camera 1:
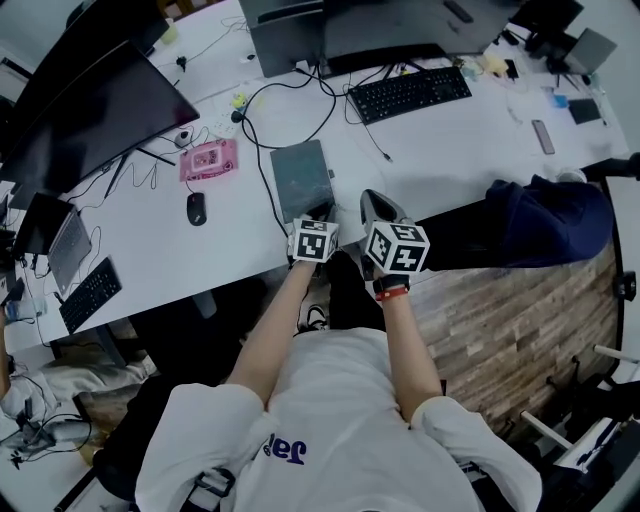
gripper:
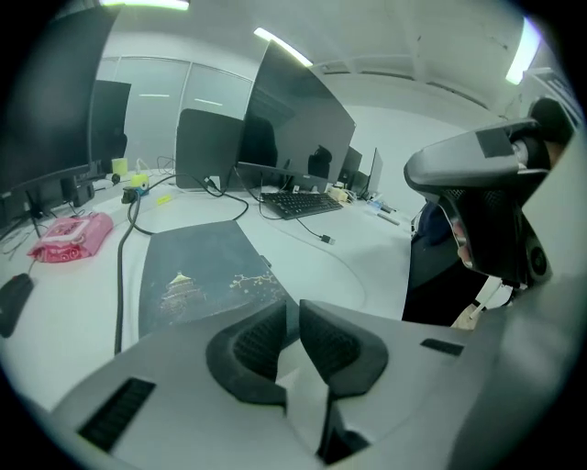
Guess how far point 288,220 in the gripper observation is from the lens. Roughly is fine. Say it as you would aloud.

Thirty-eight centimetres.

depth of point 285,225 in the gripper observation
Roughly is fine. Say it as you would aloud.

Thirty-six centimetres.

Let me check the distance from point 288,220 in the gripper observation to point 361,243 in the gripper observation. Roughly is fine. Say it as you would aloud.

Twenty-two centimetres.

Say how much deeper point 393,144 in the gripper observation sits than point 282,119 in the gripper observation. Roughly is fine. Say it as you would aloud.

One hundred fifty-seven centimetres.

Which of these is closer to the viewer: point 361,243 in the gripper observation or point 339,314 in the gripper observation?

Point 339,314 in the gripper observation.

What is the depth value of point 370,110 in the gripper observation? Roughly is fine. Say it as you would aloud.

One hundred ninety-nine centimetres.

